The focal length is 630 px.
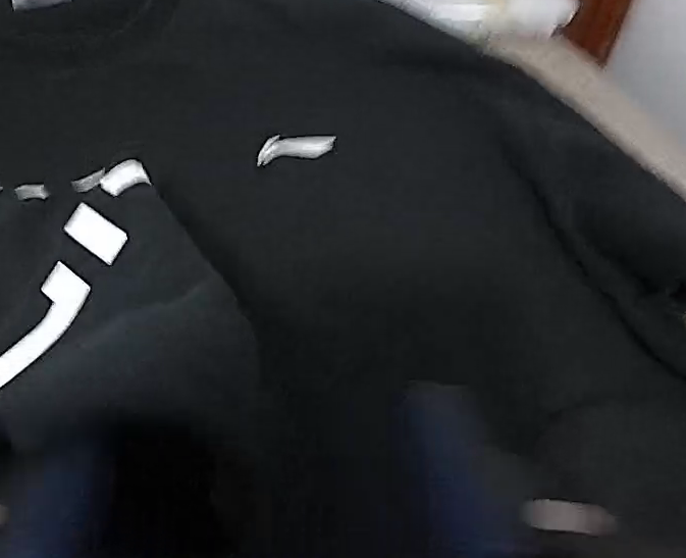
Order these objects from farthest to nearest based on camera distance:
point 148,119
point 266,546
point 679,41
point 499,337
point 679,41 → point 148,119 → point 499,337 → point 266,546

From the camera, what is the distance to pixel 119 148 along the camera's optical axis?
27.8cm

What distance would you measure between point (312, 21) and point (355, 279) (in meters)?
0.18

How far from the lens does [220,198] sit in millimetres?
275

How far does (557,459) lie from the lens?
21.5 centimetres

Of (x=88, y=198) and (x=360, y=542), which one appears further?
(x=88, y=198)

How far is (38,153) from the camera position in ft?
0.85

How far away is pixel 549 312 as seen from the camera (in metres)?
0.28

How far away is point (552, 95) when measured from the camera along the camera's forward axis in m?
0.38

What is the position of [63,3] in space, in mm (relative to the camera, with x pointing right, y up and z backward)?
(-154, 154, -302)

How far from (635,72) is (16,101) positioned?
592mm

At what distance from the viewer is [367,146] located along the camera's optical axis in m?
0.32

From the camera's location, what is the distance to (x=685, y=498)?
20.7 centimetres

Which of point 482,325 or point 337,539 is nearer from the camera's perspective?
point 337,539

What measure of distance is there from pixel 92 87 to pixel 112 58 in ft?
0.08

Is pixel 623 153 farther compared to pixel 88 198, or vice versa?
pixel 623 153

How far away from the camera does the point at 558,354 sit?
259 millimetres

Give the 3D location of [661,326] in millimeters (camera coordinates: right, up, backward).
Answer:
(150, -25, -268)

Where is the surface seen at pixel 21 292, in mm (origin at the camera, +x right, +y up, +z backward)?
(-119, -7, -213)

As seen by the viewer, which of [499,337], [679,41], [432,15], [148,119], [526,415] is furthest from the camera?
[679,41]

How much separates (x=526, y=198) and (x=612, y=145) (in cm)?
5.6

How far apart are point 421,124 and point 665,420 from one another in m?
0.21

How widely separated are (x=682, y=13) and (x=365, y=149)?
0.43 metres
